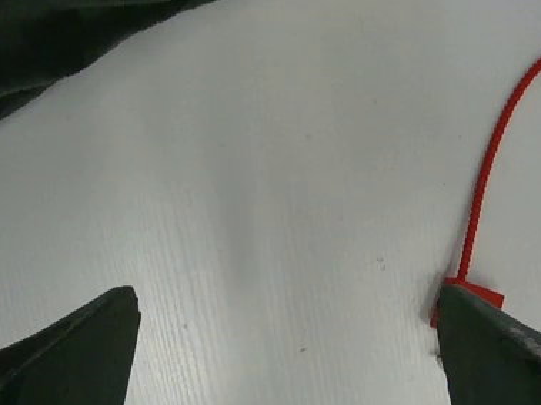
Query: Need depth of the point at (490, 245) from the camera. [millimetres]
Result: Roughly 319 mm from the viewpoint.
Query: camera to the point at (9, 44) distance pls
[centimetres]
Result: Depth: 23.1 cm.
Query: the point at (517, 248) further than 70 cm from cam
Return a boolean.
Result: false
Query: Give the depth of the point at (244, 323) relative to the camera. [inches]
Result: Approximately 12.4 in.
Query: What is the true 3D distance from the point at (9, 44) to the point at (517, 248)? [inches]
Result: That's roughly 11.0 in.
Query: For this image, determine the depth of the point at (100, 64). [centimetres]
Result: Close to 31.6 cm.
